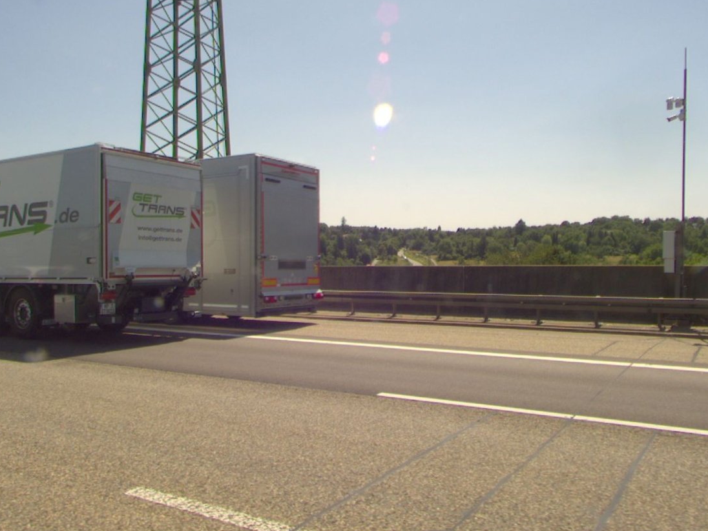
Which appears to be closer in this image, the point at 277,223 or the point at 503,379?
the point at 503,379

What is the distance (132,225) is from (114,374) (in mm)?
4042

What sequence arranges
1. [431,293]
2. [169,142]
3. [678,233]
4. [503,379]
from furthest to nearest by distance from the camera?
[169,142]
[431,293]
[678,233]
[503,379]

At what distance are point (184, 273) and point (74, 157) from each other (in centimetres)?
302

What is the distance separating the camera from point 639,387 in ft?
25.7

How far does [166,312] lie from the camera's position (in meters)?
12.9

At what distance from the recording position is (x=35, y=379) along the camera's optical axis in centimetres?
850

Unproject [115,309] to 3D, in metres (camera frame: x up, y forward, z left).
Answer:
(-0.80, 12.01, 4.52)

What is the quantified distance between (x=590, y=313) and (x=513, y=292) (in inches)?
78.4

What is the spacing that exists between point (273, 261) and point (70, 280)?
4223mm

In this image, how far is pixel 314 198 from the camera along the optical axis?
1603 cm

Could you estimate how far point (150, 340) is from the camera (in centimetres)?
1286

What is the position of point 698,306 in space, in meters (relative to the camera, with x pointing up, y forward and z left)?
(-0.82, 13.30, -7.22)

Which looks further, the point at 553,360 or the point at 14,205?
the point at 14,205

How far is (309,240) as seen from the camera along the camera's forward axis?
1570 cm

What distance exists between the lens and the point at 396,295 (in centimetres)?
1699

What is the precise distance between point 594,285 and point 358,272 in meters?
6.75

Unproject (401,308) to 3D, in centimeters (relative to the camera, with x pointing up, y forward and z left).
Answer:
(-119, 1834, -137)

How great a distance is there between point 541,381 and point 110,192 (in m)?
8.18

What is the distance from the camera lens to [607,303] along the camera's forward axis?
1426 cm

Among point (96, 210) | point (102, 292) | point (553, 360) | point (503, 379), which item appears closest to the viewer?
point (503, 379)

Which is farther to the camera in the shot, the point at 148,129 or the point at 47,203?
the point at 148,129

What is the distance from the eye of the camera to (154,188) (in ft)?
41.3
